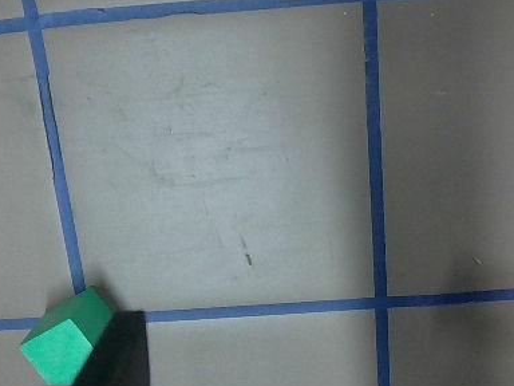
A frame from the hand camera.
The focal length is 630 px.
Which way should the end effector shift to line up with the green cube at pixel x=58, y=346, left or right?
left
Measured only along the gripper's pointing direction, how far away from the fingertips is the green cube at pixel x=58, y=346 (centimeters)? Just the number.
26.6
